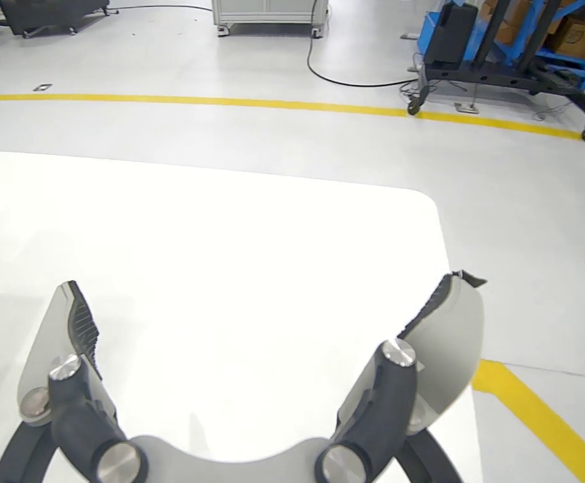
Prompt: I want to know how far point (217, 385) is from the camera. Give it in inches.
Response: ~10.0 inches.

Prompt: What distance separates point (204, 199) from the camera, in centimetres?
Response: ~39.9 centimetres.

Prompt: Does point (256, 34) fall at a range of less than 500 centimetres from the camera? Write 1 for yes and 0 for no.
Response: 1

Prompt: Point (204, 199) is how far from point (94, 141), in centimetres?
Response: ~163.1 centimetres.

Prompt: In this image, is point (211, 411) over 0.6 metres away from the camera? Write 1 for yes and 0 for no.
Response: 0

